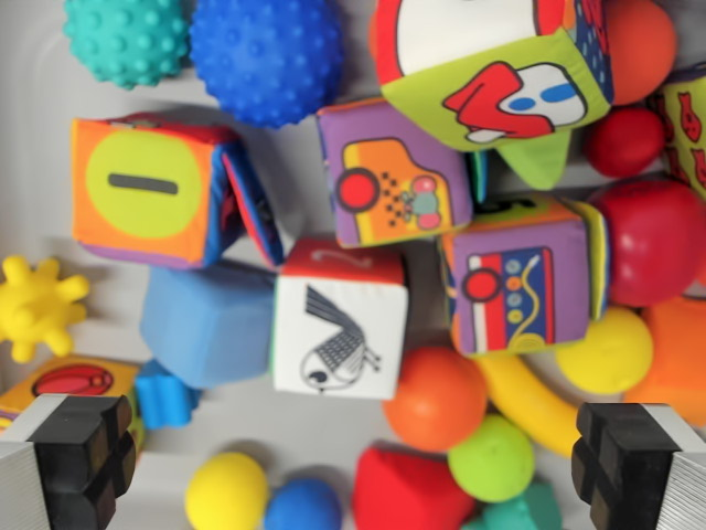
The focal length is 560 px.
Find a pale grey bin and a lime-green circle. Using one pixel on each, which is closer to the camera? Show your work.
Pale grey bin: at (33, 77), depth ~ 37.5 cm
Lime-green circle: at (149, 188), depth ~ 32.0 cm
Compare the depths: 32.0 < 37.5
Closer to the camera: lime-green circle
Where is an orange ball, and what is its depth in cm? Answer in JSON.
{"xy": [438, 398], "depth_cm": 37.1}
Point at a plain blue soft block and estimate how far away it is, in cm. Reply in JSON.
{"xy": [210, 324], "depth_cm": 37.1}
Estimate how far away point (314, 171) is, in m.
0.386
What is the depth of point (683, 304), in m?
0.394
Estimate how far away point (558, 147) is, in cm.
30.9
